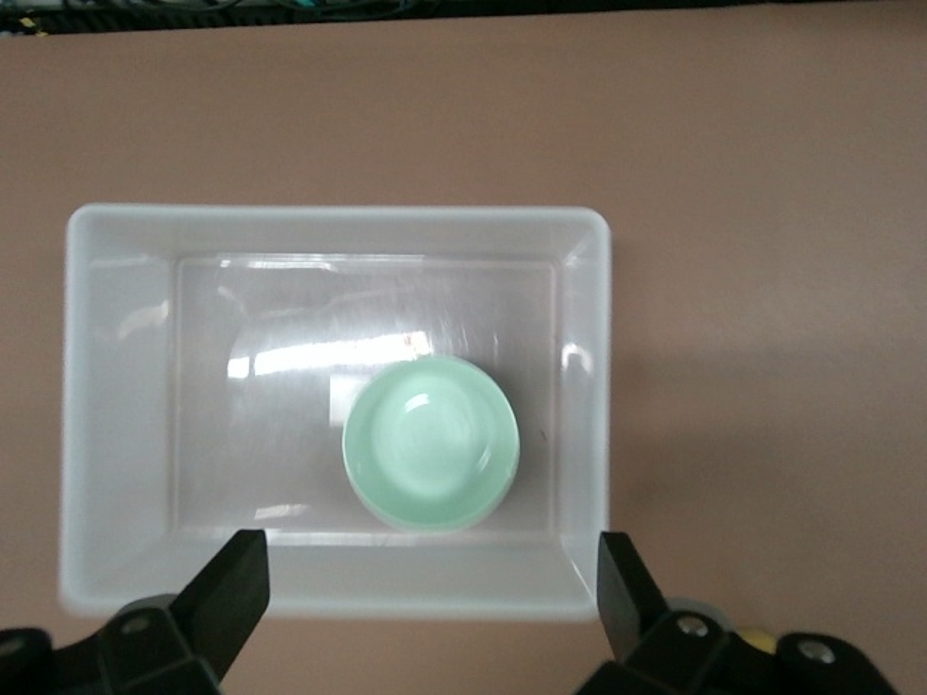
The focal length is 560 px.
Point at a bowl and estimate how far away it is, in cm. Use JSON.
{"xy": [430, 443], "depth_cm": 42.9}
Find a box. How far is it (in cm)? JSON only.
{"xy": [115, 419], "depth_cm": 36.7}
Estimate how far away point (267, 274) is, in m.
0.43
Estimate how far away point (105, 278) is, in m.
0.35
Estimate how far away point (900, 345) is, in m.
0.43
